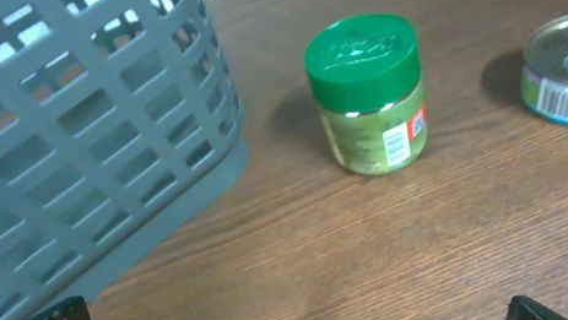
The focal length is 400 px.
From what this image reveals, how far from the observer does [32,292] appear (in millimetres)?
243

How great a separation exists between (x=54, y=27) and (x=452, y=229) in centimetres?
22.8

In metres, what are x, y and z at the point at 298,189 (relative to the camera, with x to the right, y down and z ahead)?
(0.011, 0.021, 0.285)

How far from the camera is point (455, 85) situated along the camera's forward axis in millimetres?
303

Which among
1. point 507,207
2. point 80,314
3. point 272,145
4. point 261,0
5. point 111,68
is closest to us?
point 80,314

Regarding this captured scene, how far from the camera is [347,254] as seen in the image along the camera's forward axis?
239 millimetres

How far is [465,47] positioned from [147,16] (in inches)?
9.98

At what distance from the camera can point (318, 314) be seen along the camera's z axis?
0.220m

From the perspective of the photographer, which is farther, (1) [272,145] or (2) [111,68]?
(1) [272,145]

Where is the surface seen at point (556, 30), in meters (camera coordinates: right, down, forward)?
(0.184, -0.088, 0.261)

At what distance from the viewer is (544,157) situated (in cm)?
23.8

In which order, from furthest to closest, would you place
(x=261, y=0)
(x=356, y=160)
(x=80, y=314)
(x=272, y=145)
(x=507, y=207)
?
(x=261, y=0)
(x=272, y=145)
(x=356, y=160)
(x=507, y=207)
(x=80, y=314)

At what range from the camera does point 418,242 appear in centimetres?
22.9

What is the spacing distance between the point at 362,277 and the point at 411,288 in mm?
28

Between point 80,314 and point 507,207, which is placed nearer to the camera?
point 80,314

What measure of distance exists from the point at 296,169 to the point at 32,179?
0.166 meters

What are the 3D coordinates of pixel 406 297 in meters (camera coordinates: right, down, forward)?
(0.067, 0.075, 0.211)

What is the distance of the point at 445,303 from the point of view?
7.94 inches

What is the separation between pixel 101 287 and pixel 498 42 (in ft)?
1.174

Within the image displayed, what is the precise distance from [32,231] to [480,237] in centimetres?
25.4

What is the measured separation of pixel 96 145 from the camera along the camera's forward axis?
0.767 feet

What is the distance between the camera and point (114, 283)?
0.282 m

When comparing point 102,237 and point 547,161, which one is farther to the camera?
point 102,237
